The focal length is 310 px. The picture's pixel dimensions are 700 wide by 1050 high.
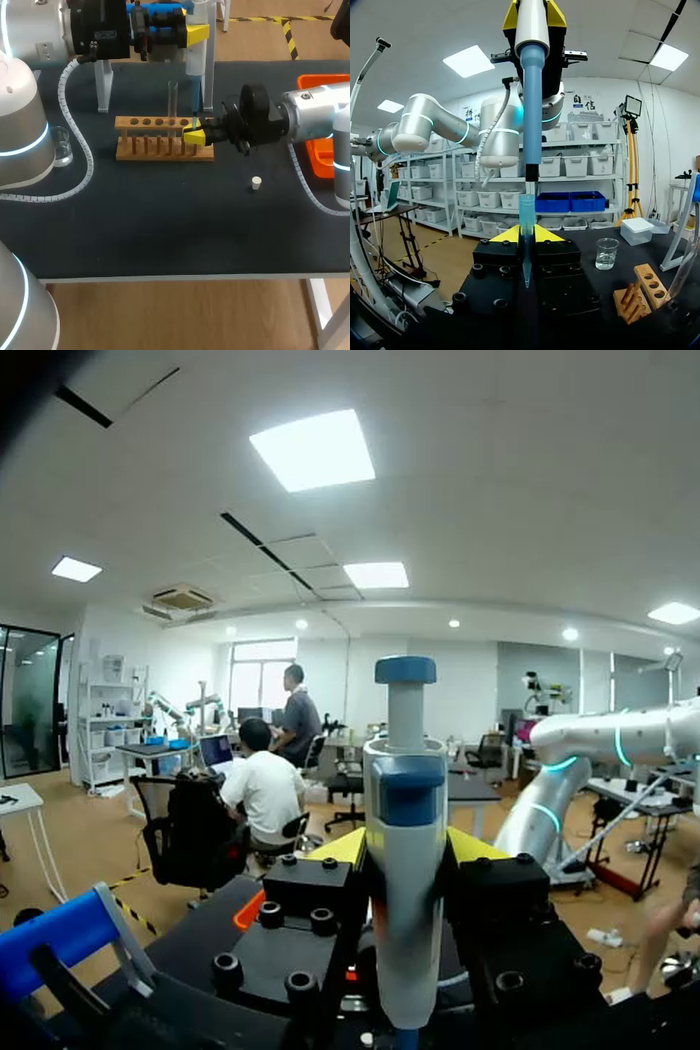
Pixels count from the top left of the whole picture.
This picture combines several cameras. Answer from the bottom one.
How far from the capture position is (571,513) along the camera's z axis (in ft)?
4.71

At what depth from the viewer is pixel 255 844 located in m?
1.66

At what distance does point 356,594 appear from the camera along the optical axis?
3.71 meters

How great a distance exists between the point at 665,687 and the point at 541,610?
13.464ft

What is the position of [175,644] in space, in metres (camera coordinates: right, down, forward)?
(-3.283, -1.052, 5.057)

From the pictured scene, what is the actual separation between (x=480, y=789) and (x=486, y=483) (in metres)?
1.98

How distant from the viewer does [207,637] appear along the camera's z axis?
563.5 centimetres

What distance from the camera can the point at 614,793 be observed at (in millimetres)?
1530

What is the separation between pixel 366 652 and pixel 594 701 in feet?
14.37

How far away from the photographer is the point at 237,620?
4552 millimetres

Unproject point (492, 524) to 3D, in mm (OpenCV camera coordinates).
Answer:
(994, -1342, 1865)

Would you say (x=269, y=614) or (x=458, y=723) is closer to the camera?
(x=269, y=614)

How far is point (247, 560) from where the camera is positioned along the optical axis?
2.77 m

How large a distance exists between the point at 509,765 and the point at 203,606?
5317 mm

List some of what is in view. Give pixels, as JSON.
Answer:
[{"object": "white barrel", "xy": [404, 861]}]

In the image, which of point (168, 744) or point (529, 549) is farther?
point (168, 744)

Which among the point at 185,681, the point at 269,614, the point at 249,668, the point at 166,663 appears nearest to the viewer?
the point at 269,614

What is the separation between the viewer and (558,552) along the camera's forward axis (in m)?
1.97
